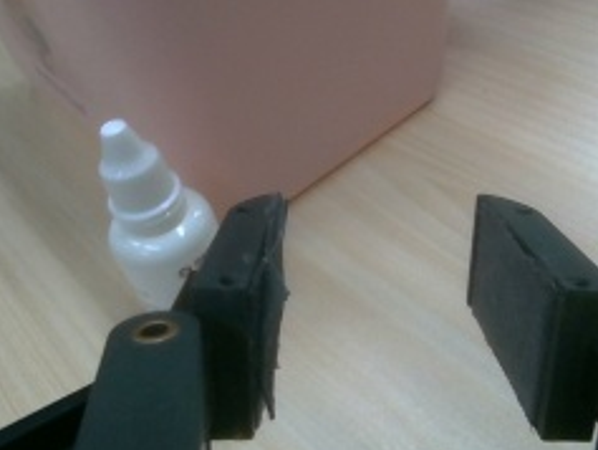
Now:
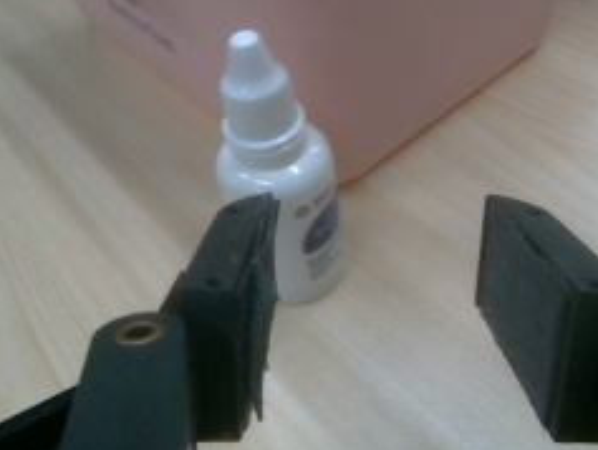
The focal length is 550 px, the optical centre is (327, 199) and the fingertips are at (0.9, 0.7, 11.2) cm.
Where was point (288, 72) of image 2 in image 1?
[160, 149]
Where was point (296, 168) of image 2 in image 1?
[181, 230]
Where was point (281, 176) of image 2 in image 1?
[167, 240]
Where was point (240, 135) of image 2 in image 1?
[123, 209]
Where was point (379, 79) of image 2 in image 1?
[268, 141]
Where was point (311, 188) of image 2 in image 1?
[192, 249]
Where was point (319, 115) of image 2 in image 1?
[204, 176]
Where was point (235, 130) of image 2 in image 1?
[118, 205]
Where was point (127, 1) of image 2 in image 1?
[48, 70]
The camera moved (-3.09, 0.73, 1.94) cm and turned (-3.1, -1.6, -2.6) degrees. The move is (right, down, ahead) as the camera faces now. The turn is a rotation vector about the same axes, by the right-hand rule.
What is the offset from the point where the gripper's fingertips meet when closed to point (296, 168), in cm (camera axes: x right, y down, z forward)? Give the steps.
In image 1: (181, 230)
Lens distortion: small
Without the rotation = (181, 230) rotated by (3.1, 1.6, 2.6) degrees = (197, 194)
Shift in x = 197 - 296 = -99 px
Pixels from centre = 197 - 327 = -130 px
Depth = (focal length · move right - pixels from centre · move ahead) / shift = (550 · (-3.09) - (-130) · 1.94) / (-99) = (-1699.5 - (-252.2)) / (-99) = -1447.3 / (-99) = 14.6 cm
Right of the camera = (x - centre x) · depth / focal length = (296 - 327) · 14.6 / 550 = -0.8 cm
Down from the camera = (y - centre y) · depth / focal length = (168 - 199) · 14.6 / 550 = -0.8 cm
Offset = (right, down, depth) - fingertips = (-0.8, -0.8, 14.6) - (0.9, 0.7, 11.2) = (-1.7, -1.5, 3.4) cm
Between the fingers? no
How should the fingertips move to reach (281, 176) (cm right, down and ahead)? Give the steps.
In image 1: (167, 240)
Lens distortion: small
Without the rotation = (167, 240) rotated by (3.1, 1.6, 2.6) degrees = (183, 203)
Shift in x = 183 - 281 = -98 px
Pixels from centre = 183 - 327 = -144 px
Depth = (focal length · move right - pixels from centre · move ahead) / shift = (550 · (-3.09) - (-144) · 1.94) / (-98) = (-1699.5 - (-279.36)) / (-98) = -1420.14 / (-98) = 14.5 cm
Right of the camera = (x - centre x) · depth / focal length = (281 - 327) · 14.5 / 550 = -1.2 cm
Down from the camera = (y - centre y) · depth / focal length = (176 - 199) · 14.5 / 550 = -0.6 cm
Offset = (right, down, depth) - fingertips = (-1.2, -0.6, 14.5) - (0.9, 0.7, 11.2) = (-2.1, -1.3, 3.3) cm
Between the fingers? no
